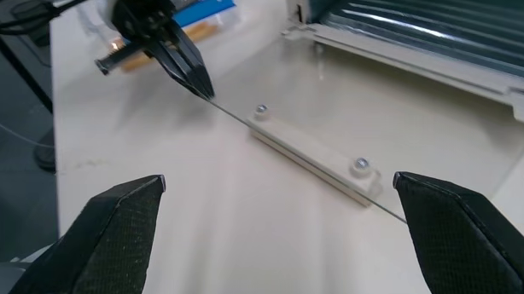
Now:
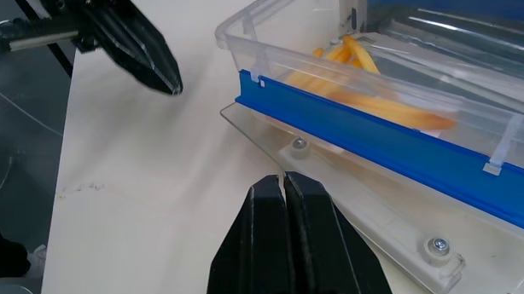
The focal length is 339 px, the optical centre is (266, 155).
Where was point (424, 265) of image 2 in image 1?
[354, 179]
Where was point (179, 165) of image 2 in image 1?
[164, 138]
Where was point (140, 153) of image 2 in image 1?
[129, 133]
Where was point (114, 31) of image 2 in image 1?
moved
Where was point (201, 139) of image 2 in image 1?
[181, 117]
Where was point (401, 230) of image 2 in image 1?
[338, 160]
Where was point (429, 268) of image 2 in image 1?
[357, 181]
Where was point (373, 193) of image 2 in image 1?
[319, 139]
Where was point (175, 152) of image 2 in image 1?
[159, 129]
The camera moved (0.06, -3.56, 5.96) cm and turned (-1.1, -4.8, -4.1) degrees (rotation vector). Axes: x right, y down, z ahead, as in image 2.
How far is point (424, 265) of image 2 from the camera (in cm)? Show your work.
Same point in image 1: (354, 179)
Lens distortion: small
Without the rotation = (354, 179) rotated by (1.1, 4.8, 4.1) degrees = (383, 180)
Shift in y = 180 - 265 = -85 px
Pixels from centre = 180 - 155 = 25 px
Depth = (focal length × move down - pixels from centre × move ahead) / shift = (339 × (-3.56) - 25 × 5.96) / (-85) = (-1206.84 - 149) / (-85) = -1355.84 / (-85) = 16.0 cm
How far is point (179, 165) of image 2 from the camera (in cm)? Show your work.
Same point in image 1: (164, 138)
Lens distortion: small
Without the rotation = (164, 138) rotated by (1.1, 4.8, 4.1) degrees = (196, 126)
Shift in y = 126 - 165 = -39 px
Pixels from centre = 126 - 155 = -29 px
Depth = (focal length × move down - pixels from centre × move ahead) / shift = (339 × (-3.56) - (-29) × 5.96) / (-39) = (-1206.84 - (-172.84)) / (-39) = -1034 / (-39) = 26.5 cm
